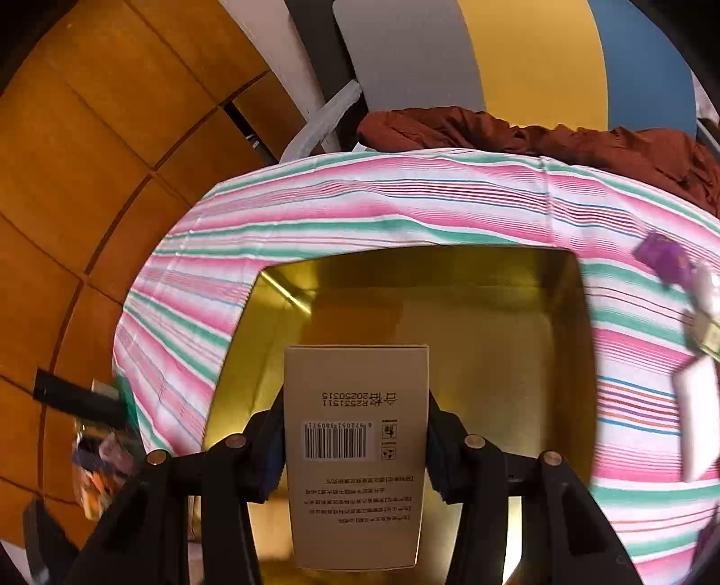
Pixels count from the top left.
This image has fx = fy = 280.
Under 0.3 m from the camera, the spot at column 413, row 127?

No.

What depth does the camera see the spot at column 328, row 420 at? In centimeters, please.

8.8 cm.

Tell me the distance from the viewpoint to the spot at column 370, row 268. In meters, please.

0.231 m.

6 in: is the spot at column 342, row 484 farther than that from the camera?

No.

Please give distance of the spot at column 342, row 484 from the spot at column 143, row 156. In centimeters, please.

97.5 cm.

